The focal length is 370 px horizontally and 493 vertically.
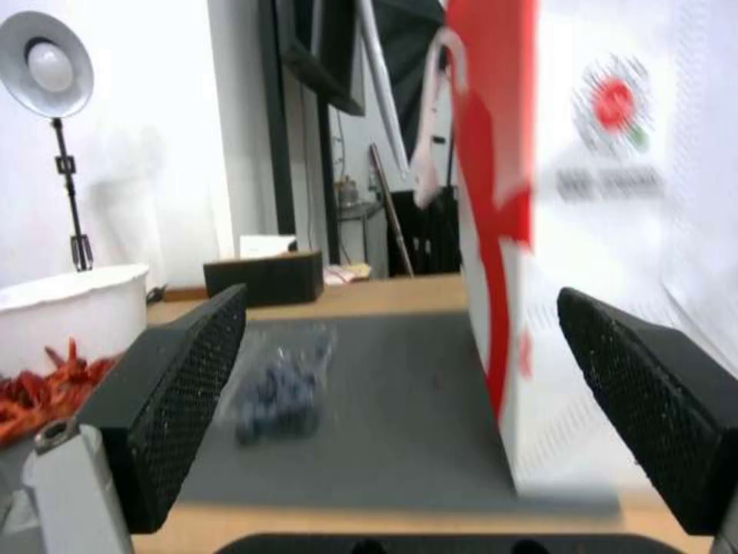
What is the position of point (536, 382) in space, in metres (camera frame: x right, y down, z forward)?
(0.108, 0.050, 0.241)

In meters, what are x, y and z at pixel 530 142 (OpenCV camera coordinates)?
(0.097, -0.062, 0.223)

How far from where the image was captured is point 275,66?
3.119ft

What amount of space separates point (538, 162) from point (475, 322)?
0.161m

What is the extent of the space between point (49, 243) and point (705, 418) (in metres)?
1.289

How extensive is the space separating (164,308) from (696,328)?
0.914 metres

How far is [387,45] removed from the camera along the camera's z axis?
130.1cm

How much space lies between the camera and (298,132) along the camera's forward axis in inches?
44.95

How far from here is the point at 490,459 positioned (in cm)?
29.3

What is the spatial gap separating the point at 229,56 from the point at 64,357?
0.642 m

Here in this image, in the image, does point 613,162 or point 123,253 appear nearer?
point 613,162

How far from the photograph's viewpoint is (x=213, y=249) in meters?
0.896

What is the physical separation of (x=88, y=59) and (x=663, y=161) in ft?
2.735

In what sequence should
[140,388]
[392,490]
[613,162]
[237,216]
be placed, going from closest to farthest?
[140,388], [613,162], [392,490], [237,216]

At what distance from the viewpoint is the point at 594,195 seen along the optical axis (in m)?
0.221

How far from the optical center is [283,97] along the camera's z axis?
3.225 feet

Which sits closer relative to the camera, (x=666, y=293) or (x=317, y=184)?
(x=666, y=293)

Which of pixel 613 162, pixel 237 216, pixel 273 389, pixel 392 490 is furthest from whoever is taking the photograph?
pixel 237 216

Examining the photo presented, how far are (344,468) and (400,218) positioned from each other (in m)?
2.576

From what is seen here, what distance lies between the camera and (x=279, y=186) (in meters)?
1.013

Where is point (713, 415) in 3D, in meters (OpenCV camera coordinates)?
(0.062, 0.019, 0.067)

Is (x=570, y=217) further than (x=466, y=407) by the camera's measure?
No

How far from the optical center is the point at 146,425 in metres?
0.070
